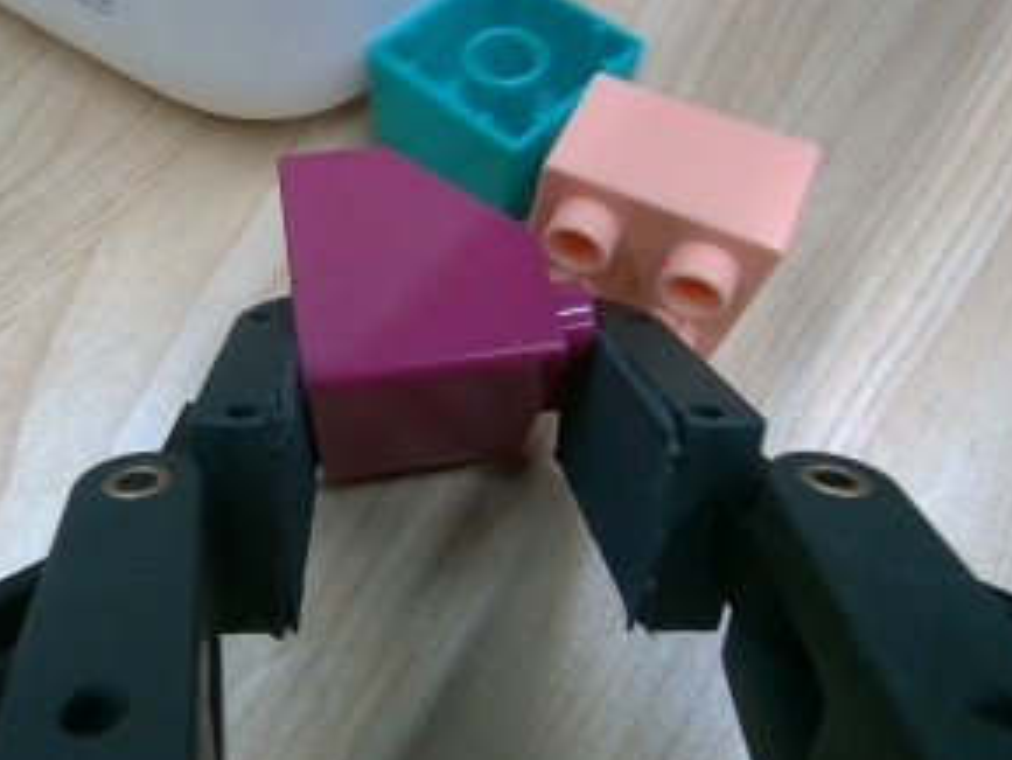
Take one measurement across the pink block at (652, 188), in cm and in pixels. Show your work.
Actual size ≈ 3.1 cm
Opposite edges: (563, 138), (776, 259)
Size in pixels = sqrt((776 - 563)^2 + (259 - 138)^2) = 245 px
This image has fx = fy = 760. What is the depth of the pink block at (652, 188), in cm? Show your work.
Depth = focal length * actual size / size in pixels = 760 * 3.1 / 245 = 9.6 cm
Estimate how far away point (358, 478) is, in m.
0.113
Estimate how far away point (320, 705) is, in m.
0.100
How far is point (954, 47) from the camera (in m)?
0.150
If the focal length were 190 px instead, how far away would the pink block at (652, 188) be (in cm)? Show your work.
Depth = focal length * actual size / size in pixels = 190 * 3.1 / 245 = 2.4 cm
